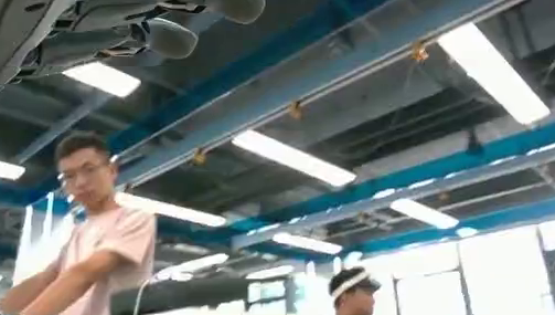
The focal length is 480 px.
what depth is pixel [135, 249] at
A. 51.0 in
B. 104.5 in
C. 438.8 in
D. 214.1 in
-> A. 51.0 in
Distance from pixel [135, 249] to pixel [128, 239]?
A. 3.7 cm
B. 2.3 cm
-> A. 3.7 cm
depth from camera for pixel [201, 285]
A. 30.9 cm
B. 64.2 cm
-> B. 64.2 cm
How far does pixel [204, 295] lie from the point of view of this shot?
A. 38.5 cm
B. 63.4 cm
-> B. 63.4 cm
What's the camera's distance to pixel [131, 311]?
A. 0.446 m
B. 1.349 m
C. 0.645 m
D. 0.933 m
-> C. 0.645 m
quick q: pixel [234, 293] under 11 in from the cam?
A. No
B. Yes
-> A. No
